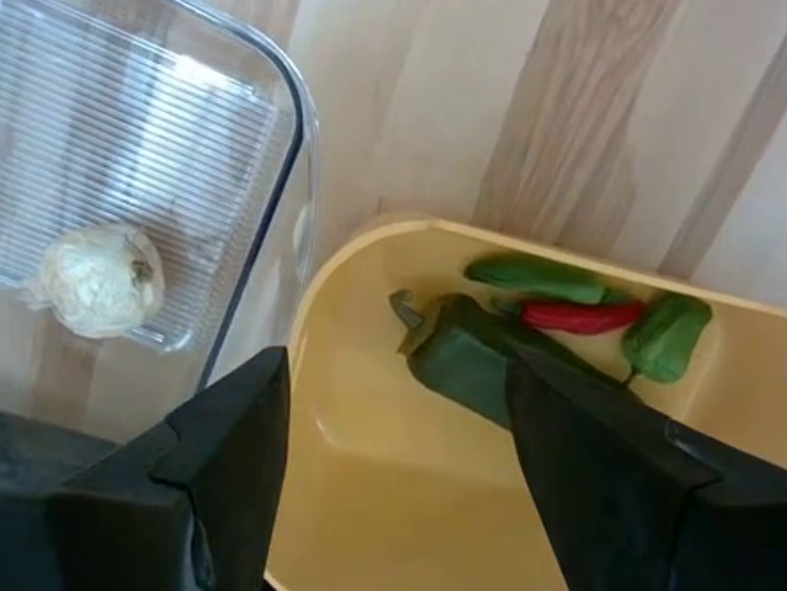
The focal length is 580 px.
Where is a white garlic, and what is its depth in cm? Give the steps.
Pixel: (100, 278)
Edge pixels: (49, 246), (159, 312)
Size in pixels = √((159 − 49)² + (312 − 246)²) = 128 px
Physical size ≈ 4.5 cm
Depth = focal length × physical size / size in pixels = 580 × 4.5 / 128 = 20.4 cm
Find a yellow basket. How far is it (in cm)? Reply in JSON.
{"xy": [768, 385], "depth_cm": 23.1}
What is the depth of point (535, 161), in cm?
23.2
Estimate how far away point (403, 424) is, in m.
0.268
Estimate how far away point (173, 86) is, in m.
0.221
